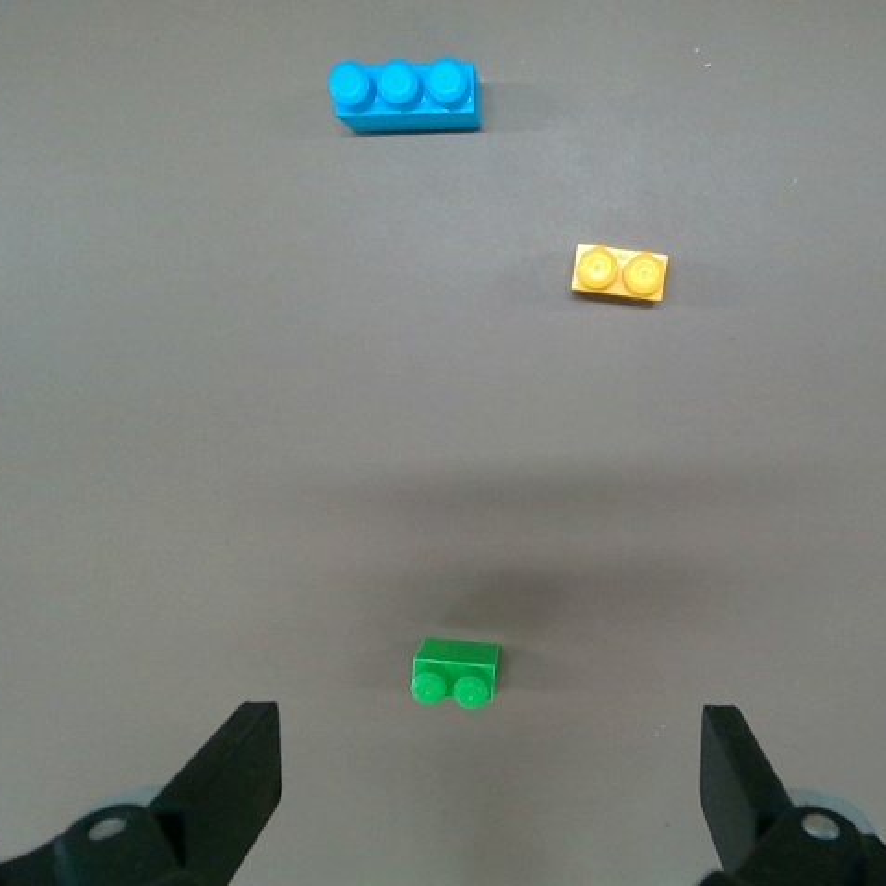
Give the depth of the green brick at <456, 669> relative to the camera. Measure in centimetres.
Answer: 55 cm
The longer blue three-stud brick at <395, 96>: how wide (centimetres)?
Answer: 5 cm
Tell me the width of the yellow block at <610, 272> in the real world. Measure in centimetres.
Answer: 3 cm
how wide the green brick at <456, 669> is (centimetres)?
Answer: 6 cm
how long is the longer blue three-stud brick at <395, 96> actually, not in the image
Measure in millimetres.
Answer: 95 mm
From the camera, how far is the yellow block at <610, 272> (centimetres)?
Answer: 47 cm
